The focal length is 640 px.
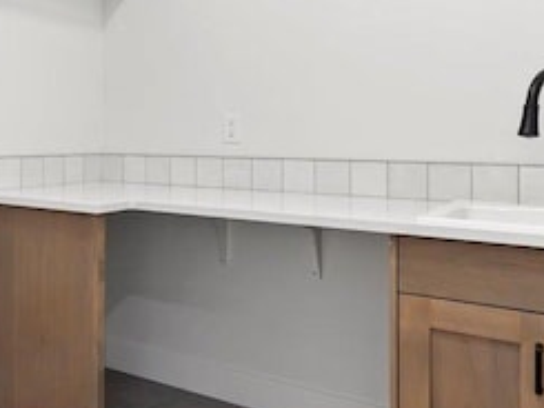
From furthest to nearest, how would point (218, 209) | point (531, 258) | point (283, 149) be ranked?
1. point (283, 149)
2. point (218, 209)
3. point (531, 258)

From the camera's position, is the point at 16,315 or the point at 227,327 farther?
the point at 227,327

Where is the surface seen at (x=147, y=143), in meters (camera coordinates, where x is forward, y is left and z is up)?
(2.68, 0.54, 0.26)

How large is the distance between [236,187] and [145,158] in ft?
1.50

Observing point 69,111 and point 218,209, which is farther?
point 69,111

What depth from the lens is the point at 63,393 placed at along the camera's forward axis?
6.57 feet

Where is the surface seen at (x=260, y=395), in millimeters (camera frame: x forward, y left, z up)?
(2587, 70, -726)

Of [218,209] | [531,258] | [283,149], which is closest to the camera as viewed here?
[531,258]

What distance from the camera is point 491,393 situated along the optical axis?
1.64 m

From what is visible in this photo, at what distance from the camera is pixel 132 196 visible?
83.9 inches

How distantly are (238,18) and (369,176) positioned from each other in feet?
2.54

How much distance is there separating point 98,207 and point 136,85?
3.22 ft

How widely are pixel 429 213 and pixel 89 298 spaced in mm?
994

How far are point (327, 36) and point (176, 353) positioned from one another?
4.69ft

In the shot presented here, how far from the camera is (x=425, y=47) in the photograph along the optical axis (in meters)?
2.19

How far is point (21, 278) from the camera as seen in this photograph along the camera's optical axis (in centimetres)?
204

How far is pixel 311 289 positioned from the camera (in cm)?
247

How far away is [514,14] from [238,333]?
148 cm

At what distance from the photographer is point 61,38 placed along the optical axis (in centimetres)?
249

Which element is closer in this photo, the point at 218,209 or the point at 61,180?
the point at 218,209

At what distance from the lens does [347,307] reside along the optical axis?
7.95ft

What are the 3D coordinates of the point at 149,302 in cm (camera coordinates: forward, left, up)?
(278, 54, -43)

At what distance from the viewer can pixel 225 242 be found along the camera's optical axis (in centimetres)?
256
